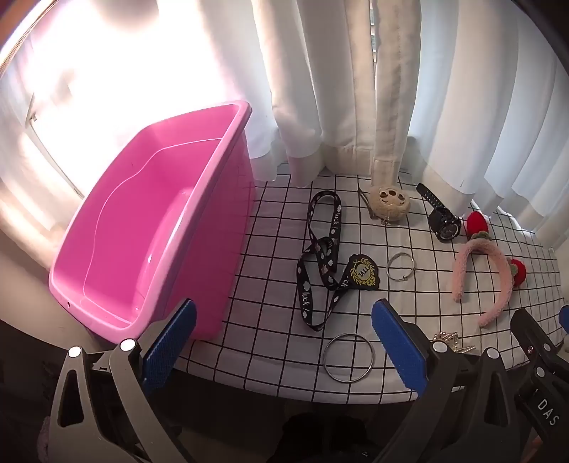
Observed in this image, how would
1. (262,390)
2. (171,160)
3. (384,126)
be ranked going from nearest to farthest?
(262,390)
(384,126)
(171,160)

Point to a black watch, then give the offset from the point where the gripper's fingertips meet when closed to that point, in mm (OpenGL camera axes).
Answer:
[441, 217], offset (263, 65, -171)

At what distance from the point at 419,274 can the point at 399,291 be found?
49 mm

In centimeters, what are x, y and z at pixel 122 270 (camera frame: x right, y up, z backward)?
(-29.2, -6.1, -31.1)

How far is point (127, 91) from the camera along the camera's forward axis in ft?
0.882

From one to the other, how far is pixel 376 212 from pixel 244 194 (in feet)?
0.736

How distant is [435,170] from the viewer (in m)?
0.324

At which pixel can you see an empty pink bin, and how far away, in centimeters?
(153, 228), 39.3 centimeters

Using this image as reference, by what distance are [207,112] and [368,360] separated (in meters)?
0.456

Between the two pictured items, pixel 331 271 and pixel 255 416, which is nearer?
pixel 331 271

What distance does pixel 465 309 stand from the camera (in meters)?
0.257

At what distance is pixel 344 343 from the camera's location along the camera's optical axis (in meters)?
0.268

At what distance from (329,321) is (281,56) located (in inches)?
14.80

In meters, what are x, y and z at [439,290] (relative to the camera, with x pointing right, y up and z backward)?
(0.249, -0.087, -0.284)

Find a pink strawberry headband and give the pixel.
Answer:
(502, 269)

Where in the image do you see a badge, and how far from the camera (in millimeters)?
[322,264], 316 millimeters

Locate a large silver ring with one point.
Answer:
[349, 358]

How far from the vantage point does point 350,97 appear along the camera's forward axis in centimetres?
28.4

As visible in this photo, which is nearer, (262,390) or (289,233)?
(262,390)

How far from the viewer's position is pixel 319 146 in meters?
0.383

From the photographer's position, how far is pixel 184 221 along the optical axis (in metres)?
0.168

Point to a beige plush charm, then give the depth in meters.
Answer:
[389, 205], 0.335 meters

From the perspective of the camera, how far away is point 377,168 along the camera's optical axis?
36.9cm
